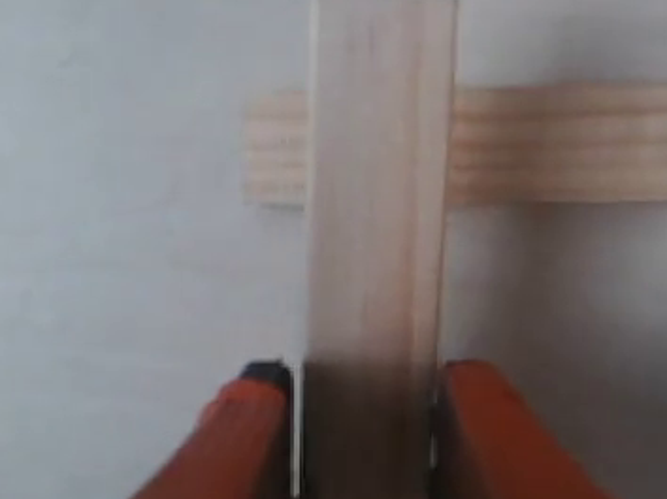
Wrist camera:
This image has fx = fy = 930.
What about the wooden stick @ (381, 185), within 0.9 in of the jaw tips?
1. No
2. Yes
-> 1
